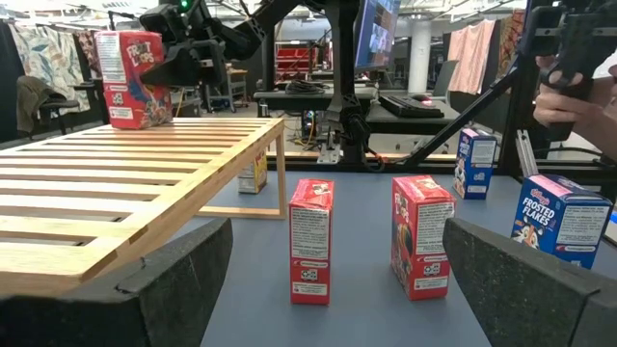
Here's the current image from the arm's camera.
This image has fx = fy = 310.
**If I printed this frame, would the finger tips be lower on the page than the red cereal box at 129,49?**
yes

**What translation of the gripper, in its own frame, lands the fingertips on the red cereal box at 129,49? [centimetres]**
left 24, up 7, forward 32

